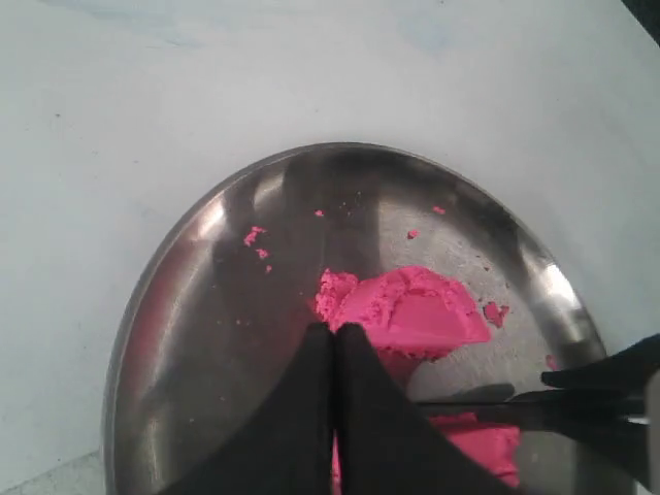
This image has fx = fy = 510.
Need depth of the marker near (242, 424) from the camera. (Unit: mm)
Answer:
The camera can't see the marker from here.
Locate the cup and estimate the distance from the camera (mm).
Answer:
I don't see any cup in this image.
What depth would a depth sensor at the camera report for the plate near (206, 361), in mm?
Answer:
209 millimeters.
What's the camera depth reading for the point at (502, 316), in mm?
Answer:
289 millimeters.
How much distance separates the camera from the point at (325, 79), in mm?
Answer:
309 millimeters.
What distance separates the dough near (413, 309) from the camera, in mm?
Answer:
222 millimeters.
